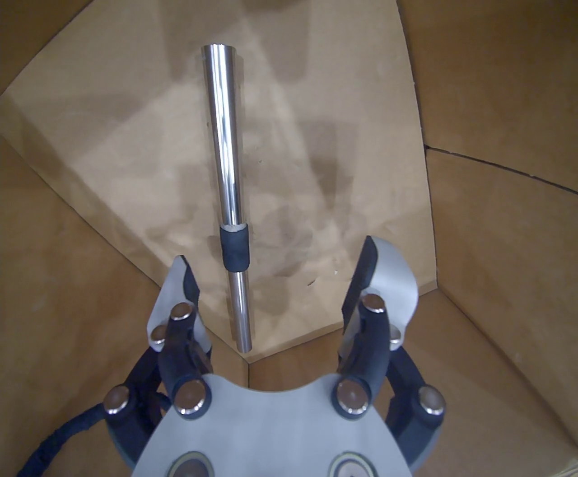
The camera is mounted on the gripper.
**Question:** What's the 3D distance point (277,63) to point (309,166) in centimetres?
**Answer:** 6.2 centimeters

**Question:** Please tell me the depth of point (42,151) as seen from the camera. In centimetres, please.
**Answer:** 12.1 centimeters

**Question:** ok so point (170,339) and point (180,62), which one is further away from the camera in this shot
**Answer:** point (180,62)

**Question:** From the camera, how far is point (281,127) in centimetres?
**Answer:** 13.4 centimeters

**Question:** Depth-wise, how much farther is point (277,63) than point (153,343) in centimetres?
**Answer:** 3.3 centimeters

